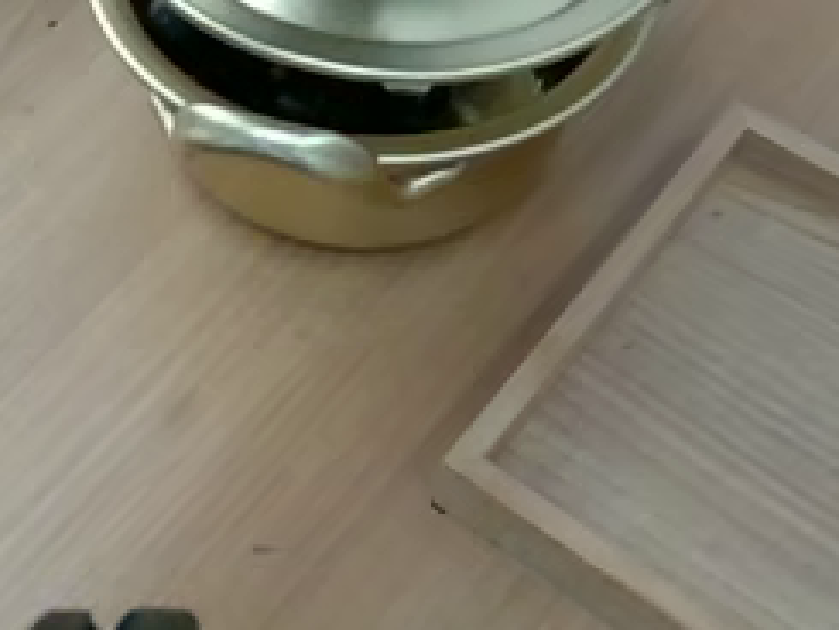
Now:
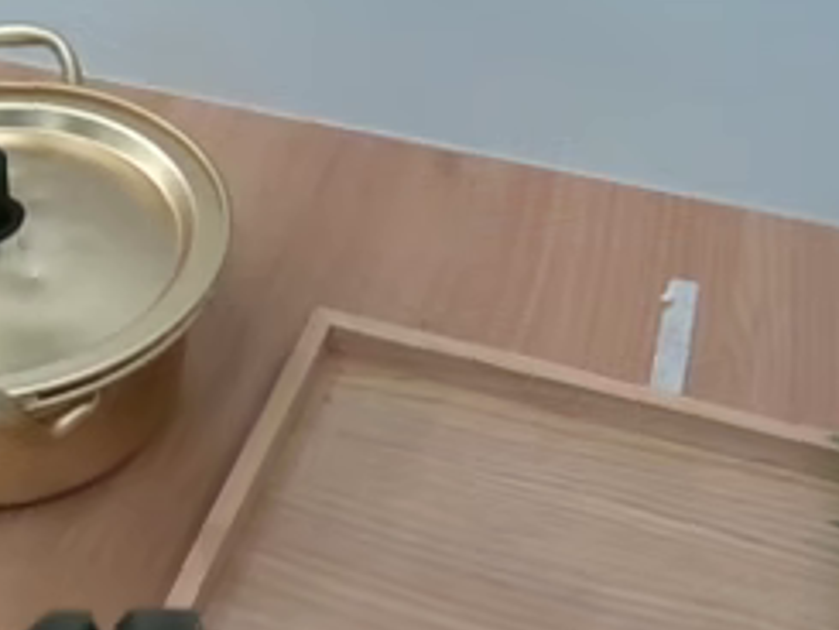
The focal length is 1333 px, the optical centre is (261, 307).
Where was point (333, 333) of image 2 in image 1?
[747, 139]
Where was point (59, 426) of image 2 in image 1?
[411, 188]
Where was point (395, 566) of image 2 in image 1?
[750, 437]
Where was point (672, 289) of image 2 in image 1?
out of view
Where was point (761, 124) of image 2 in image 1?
out of view
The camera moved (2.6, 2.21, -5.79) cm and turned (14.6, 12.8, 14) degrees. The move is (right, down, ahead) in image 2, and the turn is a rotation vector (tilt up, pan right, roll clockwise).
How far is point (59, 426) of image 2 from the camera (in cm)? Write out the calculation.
Match in image 1: (411, 188)
Lens distortion: small
With the camera's turn undone = (411, 188) rotated by (-14.6, -12.8, -14) degrees = (122, 532)
Shift in y = 532 − 426 = 106 px
Pixels from centre = 532 − 307 = 225 px
Depth = (focal length × move down − pixels from centre × move ahead) / shift = (1333 × 2.21 − 225 × (-5.79)) / 106 = (2945.93 − (-1302.75)) / 106 = 4248.68 / 106 = 40.1 cm
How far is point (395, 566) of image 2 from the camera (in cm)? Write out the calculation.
Match in image 1: (750, 437)
Lens distortion: small
With the camera's turn undone = (750, 437) rotated by (-14.6, -12.8, -14) degrees = (507, 688)
Shift in y = 688 − 566 = 122 px
Pixels from centre = 688 − 307 = 381 px
Depth = (focal length × move down − pixels from centre × move ahead) / shift = (1333 × 2.21 − 381 × (-5.79)) / 122 = (2945.93 − (-2205.99)) / 122 = 5151.92 / 122 = 42.2 cm
